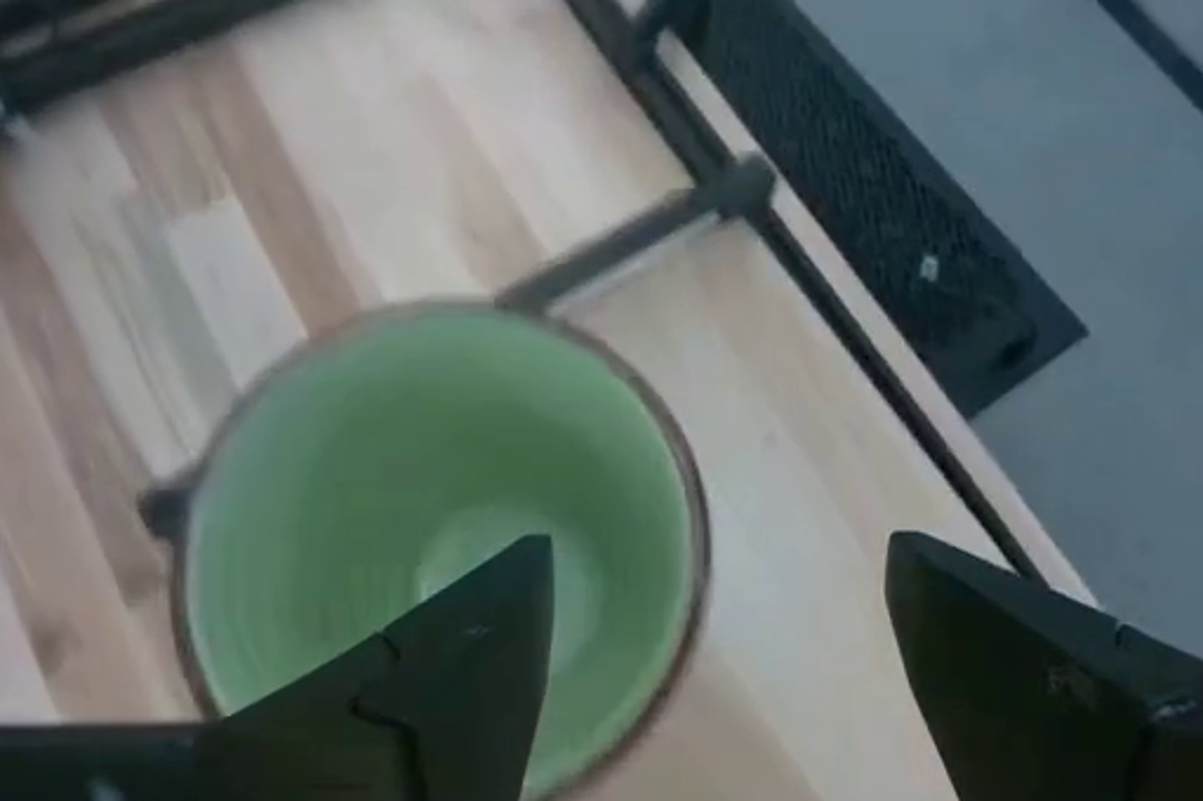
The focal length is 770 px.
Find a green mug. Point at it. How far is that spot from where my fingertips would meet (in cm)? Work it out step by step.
Where the fingertips would meet: at (720, 560), depth: about 10.9 cm
Green mug: at (453, 427), depth: about 15.1 cm
Forward = object depth - fingertip depth = 15.1 - 10.9 = 4.2 cm
Right of the fingertips: about -4.9 cm
Down from the fingertips: about -1.9 cm
Straight-line distance = sqrt(forward^2 + right^2 + down^2) = sqrt(4.2^2 + (-4.9)^2 + (-1.9)^2) = 6.7 cm
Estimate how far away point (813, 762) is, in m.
0.216
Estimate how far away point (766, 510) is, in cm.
23.6
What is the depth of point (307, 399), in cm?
13.6
